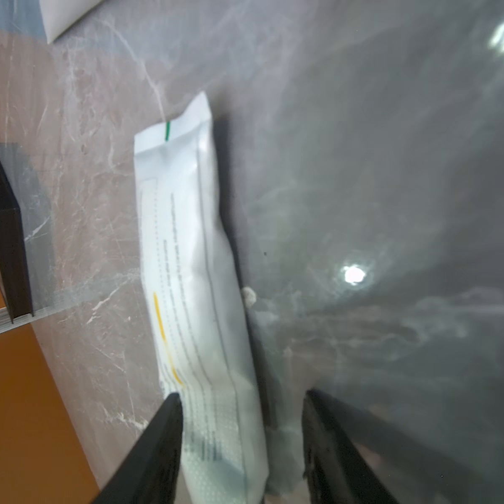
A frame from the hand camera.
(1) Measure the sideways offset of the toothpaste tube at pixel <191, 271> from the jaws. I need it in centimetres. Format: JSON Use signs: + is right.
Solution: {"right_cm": -2}
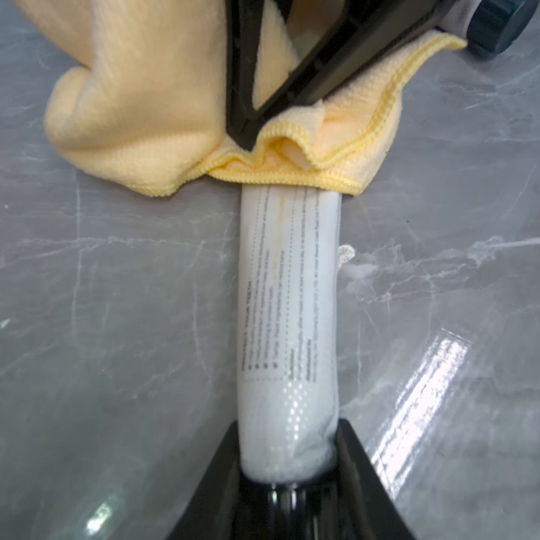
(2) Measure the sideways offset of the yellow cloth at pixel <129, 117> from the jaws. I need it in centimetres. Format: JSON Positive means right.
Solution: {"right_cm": -5}
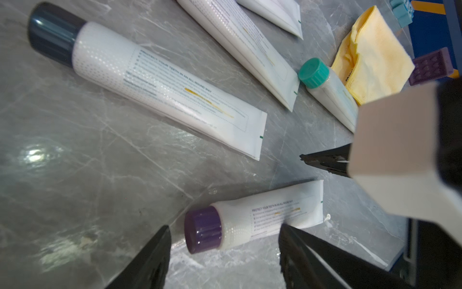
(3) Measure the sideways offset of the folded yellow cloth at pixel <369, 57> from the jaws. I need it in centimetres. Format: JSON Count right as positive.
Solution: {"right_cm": 25}
